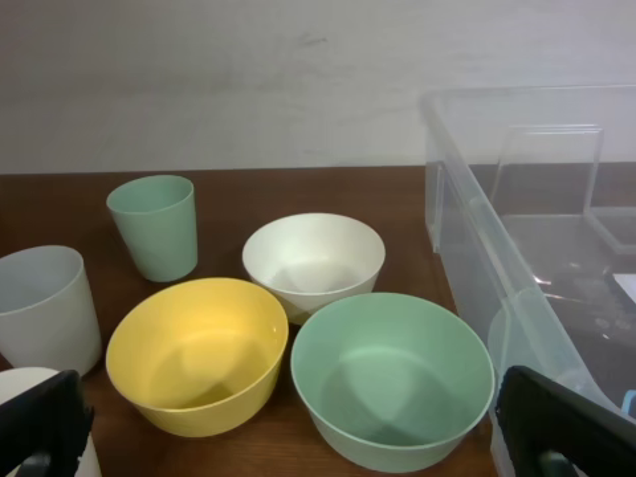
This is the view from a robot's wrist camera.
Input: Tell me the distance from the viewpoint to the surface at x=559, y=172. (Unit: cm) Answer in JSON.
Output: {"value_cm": 46.3}
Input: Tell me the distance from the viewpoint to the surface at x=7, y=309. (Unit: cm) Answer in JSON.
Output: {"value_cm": 30.0}
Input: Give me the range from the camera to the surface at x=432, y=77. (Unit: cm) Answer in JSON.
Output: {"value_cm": 55.8}
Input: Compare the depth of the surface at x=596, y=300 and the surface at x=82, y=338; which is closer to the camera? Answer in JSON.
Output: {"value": "surface at x=82, y=338"}
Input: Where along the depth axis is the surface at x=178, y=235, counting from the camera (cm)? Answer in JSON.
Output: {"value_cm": 37.9}
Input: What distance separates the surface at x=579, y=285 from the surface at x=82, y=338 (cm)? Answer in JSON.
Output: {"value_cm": 40.6}
